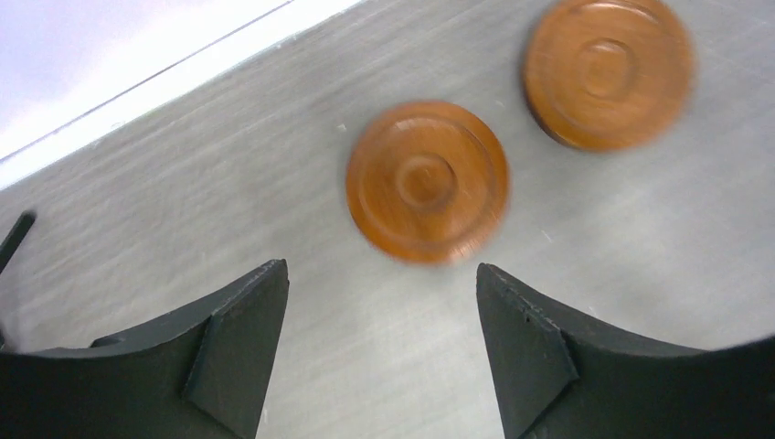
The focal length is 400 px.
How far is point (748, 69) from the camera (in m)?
0.26
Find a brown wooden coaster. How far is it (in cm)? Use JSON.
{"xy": [426, 168], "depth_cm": 26.4}
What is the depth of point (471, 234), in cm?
26.2
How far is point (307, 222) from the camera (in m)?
0.27
